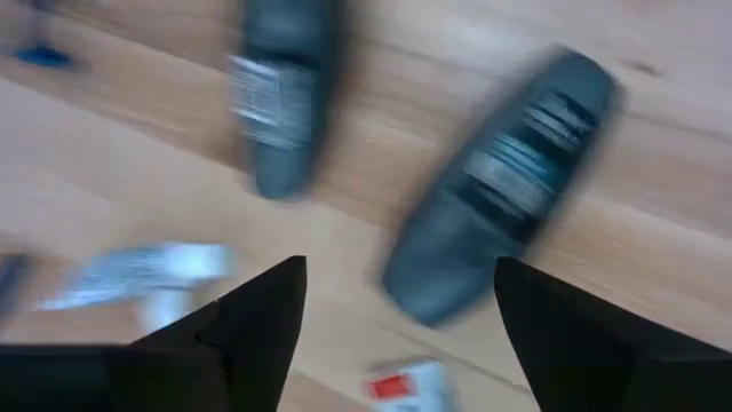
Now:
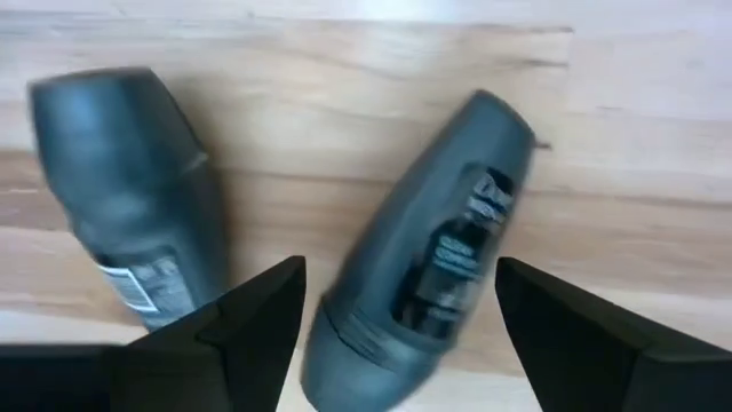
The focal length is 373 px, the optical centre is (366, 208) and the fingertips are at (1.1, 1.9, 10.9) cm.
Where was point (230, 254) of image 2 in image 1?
[339, 114]
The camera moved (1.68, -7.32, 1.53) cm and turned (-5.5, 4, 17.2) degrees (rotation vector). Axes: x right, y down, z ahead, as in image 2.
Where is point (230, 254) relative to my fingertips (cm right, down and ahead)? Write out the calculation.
Match in image 1: (339, 114)
Lens distortion: small
Corrected for the turn = (339, 114) rotated by (5.5, -4, -17.2) degrees = (279, 91)
Shift in y = 91 - 254 = -163 px
Pixels from centre = 91 - 208 = -117 px
Depth = (focal length · move down - pixels from centre · move ahead) / shift = (373 · (-7.32) - (-117) · 1.53) / (-163) = (-2730.36 - (-179.01)) / (-163) = -2551.35 / (-163) = 15.7 cm
Right of the camera = (x - centre x) · depth / focal length = (230 - 366) · 15.7 / 373 = -5.7 cm
Down from the camera = (y - centre y) · depth / focal length = (254 - 208) · 15.7 / 373 = 1.9 cm
Offset = (right, down, depth) - fingertips = (-5.7, 1.9, 15.7) - (1.1, 1.9, 10.9) = (-6.8, 0.0, 4.8) cm
Between the fingers? no
